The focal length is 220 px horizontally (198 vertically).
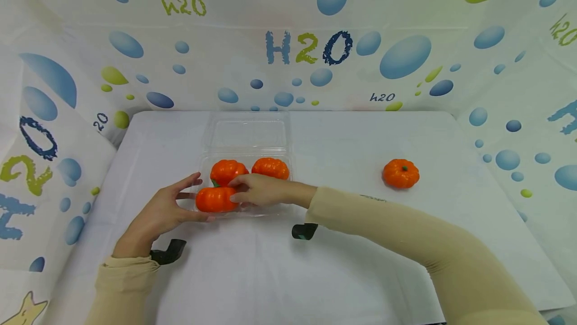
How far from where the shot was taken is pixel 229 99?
624 millimetres

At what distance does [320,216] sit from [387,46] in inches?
18.80

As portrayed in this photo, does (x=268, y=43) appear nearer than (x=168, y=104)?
Yes

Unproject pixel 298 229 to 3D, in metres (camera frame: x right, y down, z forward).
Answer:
(0.007, 0.128, 0.371)

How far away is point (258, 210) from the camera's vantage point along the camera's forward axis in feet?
1.570

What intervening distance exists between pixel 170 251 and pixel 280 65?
1.624ft

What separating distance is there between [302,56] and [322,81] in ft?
0.320

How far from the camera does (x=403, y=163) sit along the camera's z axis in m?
0.536

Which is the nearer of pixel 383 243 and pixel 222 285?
pixel 383 243

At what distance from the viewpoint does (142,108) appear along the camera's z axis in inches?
24.67

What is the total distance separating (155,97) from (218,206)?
42.3 centimetres

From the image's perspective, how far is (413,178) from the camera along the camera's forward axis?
520mm

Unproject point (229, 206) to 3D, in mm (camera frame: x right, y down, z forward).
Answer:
(-127, 96, 419)

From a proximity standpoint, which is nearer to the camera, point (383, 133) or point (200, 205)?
point (200, 205)

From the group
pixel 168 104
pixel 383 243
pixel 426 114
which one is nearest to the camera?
pixel 383 243

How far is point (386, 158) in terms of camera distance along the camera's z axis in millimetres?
613

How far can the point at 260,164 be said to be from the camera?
0.474 m

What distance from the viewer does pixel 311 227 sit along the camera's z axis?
1.178ft

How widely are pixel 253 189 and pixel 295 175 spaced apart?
195mm

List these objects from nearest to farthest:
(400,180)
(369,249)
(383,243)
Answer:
(383,243), (369,249), (400,180)

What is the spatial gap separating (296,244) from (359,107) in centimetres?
50.1

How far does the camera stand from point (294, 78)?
569 mm

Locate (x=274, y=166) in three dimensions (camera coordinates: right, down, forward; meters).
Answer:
(-0.044, 0.012, 0.463)
